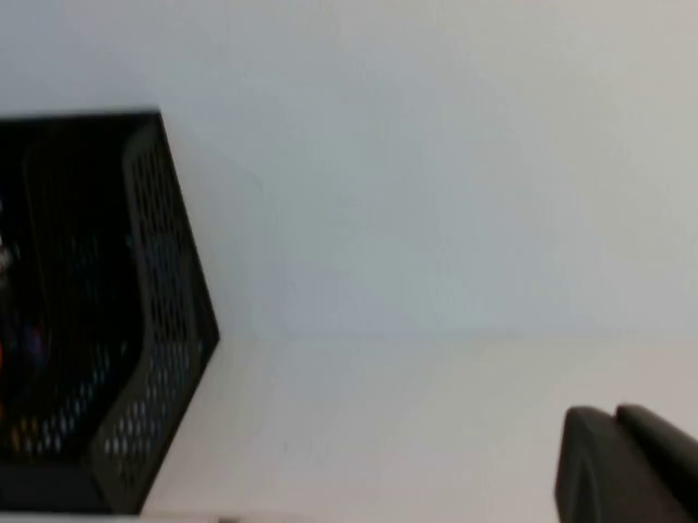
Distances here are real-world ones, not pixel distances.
pixel [144, 154] / pixel [558, 386] distance ... 16.1 inches.
pixel [456, 99] depth (from camera) ... 21.3 inches.
pixel [93, 99] / pixel [456, 99] distance ... 12.2 inches.
estimated depth of pixel [587, 226] ... 23.2 inches.
